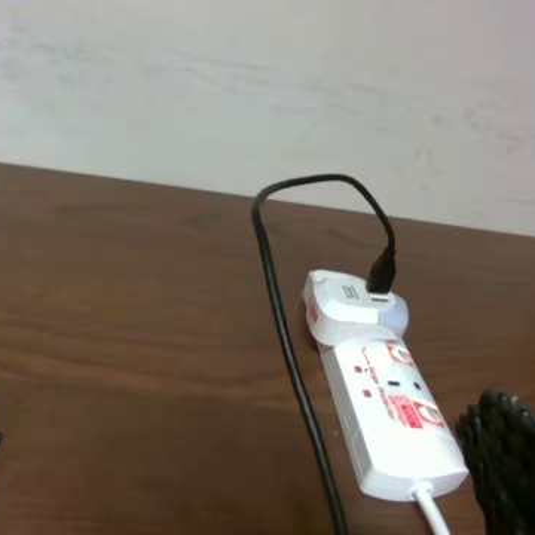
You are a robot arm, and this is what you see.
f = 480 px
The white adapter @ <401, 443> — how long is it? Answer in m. 0.158 metres
